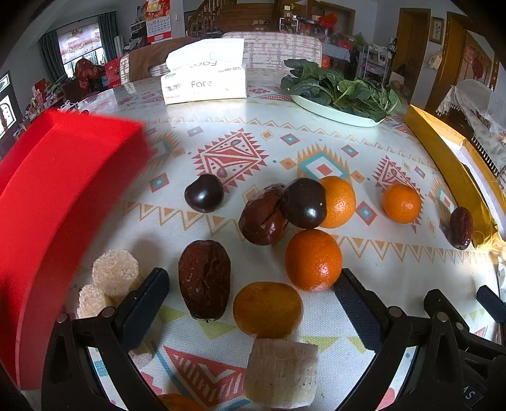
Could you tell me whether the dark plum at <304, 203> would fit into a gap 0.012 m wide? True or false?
False.

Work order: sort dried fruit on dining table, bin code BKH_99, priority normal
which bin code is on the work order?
BKH_99

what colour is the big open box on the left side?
bright red

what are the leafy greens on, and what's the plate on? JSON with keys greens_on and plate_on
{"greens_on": "plate", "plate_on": "table"}

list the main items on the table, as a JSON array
["tissue pack", "plate of leafy greens", "small orange citrus fruits", "dark round fruits", "wrinkled dates", "pale cut chunks", "red box", "gold-edged box"]

